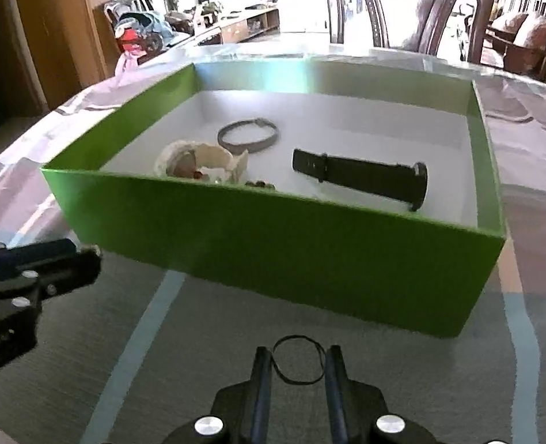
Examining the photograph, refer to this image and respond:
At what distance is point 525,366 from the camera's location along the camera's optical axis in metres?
0.14

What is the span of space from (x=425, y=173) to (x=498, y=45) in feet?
8.47

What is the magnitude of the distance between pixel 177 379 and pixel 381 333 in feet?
0.35

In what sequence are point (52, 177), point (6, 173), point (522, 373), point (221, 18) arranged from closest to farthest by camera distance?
point (522, 373) → point (52, 177) → point (6, 173) → point (221, 18)

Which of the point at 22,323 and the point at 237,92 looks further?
the point at 237,92

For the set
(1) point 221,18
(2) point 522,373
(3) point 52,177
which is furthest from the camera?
(1) point 221,18

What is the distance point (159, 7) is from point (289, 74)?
3.70m

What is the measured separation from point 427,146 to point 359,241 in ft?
0.66

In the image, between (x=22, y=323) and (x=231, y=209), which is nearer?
(x=22, y=323)

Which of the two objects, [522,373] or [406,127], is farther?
[406,127]

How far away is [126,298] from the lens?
0.21m

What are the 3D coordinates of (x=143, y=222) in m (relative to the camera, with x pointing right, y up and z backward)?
(-0.075, 0.001, -0.196)

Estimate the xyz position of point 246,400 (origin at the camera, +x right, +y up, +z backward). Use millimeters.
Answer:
(-8, -47, -85)

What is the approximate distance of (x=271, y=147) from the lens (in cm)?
32.1

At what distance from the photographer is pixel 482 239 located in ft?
0.38

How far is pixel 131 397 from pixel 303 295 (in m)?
0.11

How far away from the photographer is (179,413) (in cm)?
14.9

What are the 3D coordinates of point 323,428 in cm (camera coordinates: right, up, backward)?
(2.1, -9.0, -13.7)

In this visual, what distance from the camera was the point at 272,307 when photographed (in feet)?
0.63

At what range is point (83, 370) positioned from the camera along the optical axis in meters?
0.17

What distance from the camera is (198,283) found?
0.21m

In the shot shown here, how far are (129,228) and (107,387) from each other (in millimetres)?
95

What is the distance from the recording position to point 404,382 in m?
0.15
